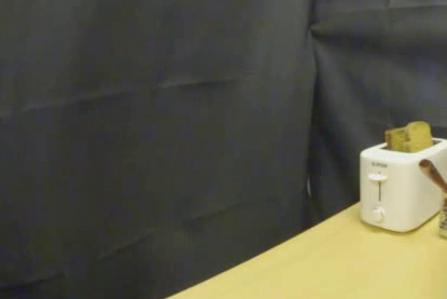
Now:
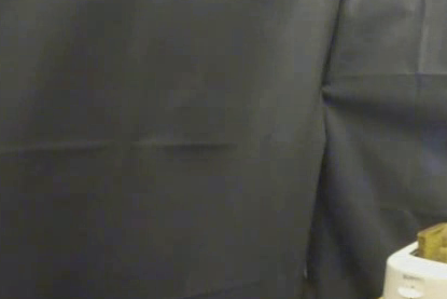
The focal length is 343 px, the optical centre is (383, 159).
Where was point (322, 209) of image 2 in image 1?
[319, 132]
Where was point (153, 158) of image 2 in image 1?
[173, 96]
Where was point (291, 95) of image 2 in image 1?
[282, 36]
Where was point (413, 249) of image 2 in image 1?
[384, 146]
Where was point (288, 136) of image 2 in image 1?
[283, 70]
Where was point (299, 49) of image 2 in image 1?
out of view
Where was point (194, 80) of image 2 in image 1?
[200, 32]
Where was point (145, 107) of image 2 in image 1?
[163, 57]
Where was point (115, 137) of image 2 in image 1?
[142, 83]
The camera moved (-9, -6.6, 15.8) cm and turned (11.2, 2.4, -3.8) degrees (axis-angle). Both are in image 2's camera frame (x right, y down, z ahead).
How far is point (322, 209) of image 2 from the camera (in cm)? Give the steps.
Match in image 1: (319, 132)
Lens distortion: too large to triangulate
Depth by eye ≈ 102.7 cm
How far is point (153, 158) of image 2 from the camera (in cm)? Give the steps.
Match in image 1: (173, 96)
Lens distortion: too large to triangulate
Depth by eye ≈ 56.3 cm
